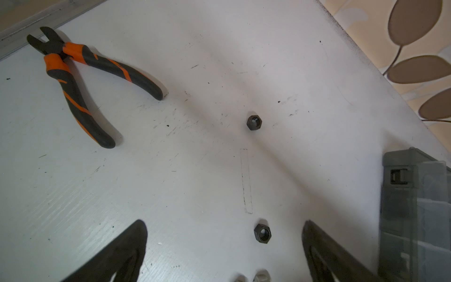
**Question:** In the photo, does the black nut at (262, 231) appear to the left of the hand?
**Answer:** no

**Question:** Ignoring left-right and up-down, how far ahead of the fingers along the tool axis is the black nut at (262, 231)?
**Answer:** Ignoring sideways offset, the black nut at (262, 231) is ahead of the fingertips along the approach axis by 8.7 cm.

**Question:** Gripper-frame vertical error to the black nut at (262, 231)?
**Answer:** The up/down move of the end effector in its own frame that lines it up with the black nut at (262, 231) is 12.5 cm down.

